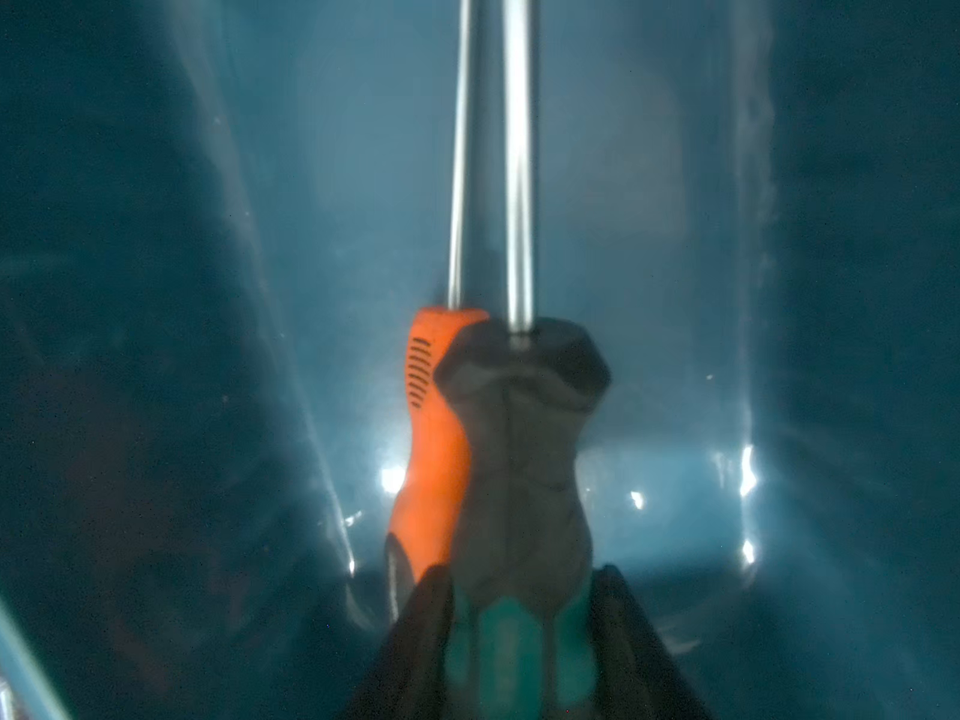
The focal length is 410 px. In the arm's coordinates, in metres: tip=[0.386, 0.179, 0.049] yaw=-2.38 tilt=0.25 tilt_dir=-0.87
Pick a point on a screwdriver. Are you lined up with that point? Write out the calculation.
Screwdriver: pixel (429, 496)
Where the gripper would land: (521, 586)
Gap right in the picture: about -0.022 m
Gap up in the picture: about 0.016 m
Picture right, in the arm's axes = (cos(yaw), sin(yaw)) = (cos(-2.38), sin(-2.38)) = (-0.724, -0.690)
Picture up, in the arm's axes = (-sin(yaw), cos(yaw)) = (0.690, -0.724)
Move = gap right * picture right + gap up * picture up = -0.022 * (-0.724, -0.690) + 0.016 * (0.690, -0.724) = (0.027, 0.004) m
Goal = tip + move = (0.386, 0.179) + (0.027, 0.004) = (0.413, 0.183) m
Length of the move = sqrt(0.027^2 + 0.004^2) = 0.027 m
Lined up (within 0.02 m)? 0.027 >= 0.02, so no
